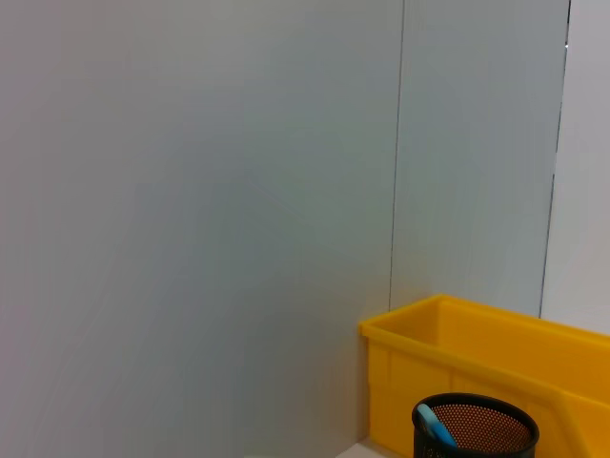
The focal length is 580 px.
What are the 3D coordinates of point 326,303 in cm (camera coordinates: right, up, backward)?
(2.4, -6.2, -49.6)

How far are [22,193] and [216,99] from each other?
0.447 feet

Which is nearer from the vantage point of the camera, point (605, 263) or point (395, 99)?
point (395, 99)

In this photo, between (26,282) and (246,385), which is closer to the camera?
(26,282)

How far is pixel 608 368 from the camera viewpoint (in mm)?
513

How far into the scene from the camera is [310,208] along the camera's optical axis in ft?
1.522

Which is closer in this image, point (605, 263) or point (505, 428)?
point (505, 428)

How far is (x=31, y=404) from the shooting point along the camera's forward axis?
1.058ft

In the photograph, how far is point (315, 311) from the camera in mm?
488

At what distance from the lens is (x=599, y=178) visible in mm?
801

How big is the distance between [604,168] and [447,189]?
312 mm

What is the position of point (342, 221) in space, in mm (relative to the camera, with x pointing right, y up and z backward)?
(38, 8, -496)

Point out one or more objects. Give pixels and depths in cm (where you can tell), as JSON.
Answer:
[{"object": "holder", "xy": [476, 430], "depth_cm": 43.0}, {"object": "trash can", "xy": [476, 352]}]

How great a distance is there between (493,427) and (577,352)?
0.156 metres

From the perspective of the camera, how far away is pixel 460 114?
0.618 m

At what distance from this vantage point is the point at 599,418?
0.515 meters

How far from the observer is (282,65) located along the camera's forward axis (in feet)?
1.372

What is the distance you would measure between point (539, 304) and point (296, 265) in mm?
561
